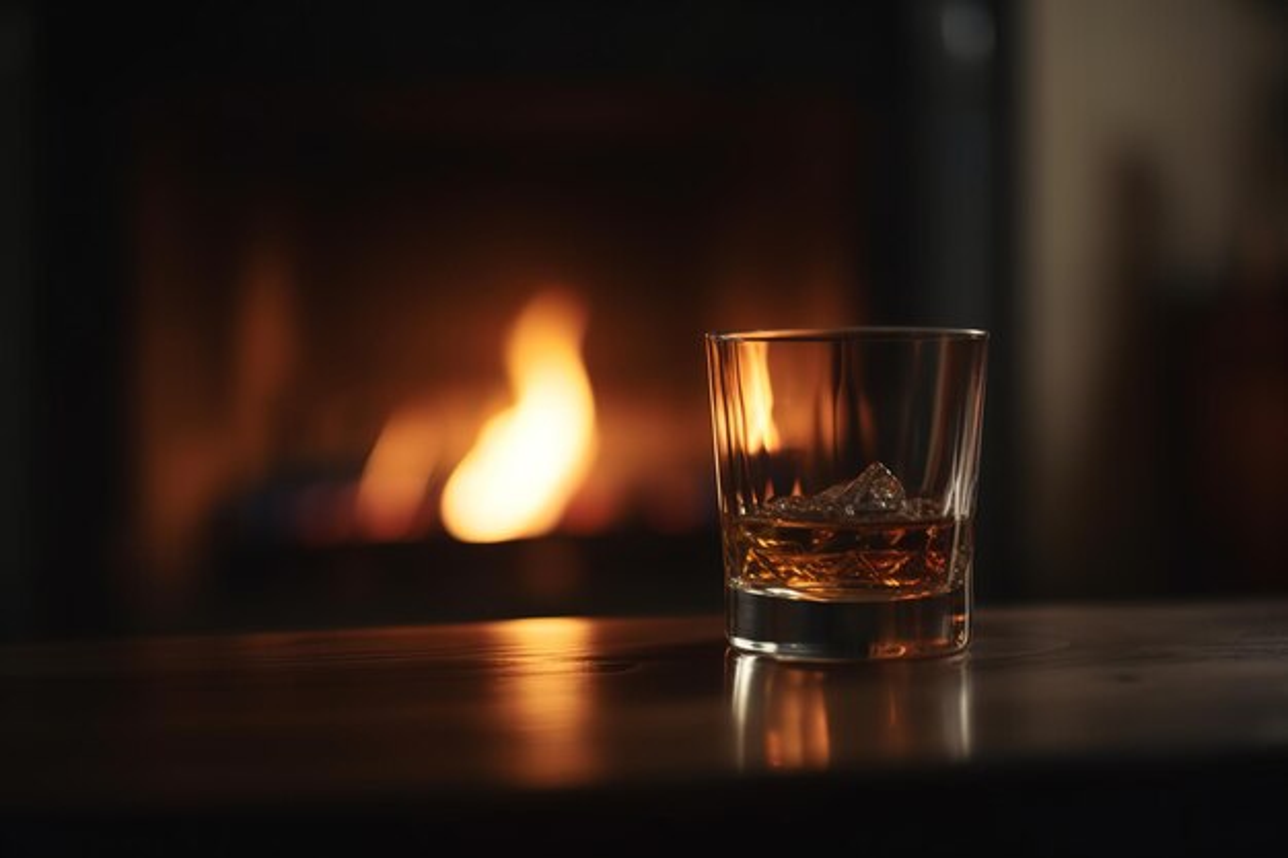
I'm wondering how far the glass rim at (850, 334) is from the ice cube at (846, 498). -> ~5.0 centimeters
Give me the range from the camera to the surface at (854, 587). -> It's roughly 71.4 centimeters from the lens.
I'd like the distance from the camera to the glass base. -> The glass base sits about 69.8 centimeters away.
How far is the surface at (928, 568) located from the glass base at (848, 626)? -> 3.7 centimeters or so.
